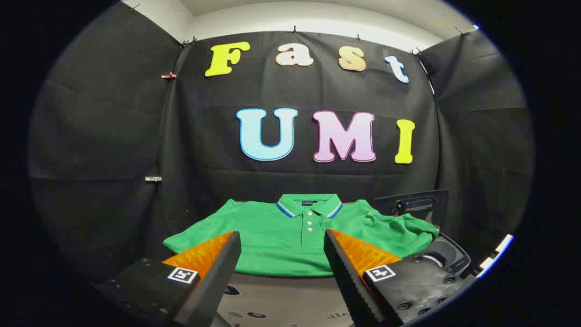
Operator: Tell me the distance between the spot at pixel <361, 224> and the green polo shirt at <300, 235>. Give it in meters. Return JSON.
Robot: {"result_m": 0.123}
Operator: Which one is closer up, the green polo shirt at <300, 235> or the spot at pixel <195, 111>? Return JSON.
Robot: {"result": "green polo shirt at <300, 235>"}
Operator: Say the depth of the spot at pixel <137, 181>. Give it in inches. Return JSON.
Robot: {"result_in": 27.4}
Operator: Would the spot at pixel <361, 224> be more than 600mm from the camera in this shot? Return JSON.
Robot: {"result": false}
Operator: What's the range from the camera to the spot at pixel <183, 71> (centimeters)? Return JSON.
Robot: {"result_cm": 86.5}
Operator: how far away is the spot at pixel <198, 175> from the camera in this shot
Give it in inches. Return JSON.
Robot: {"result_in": 36.4}
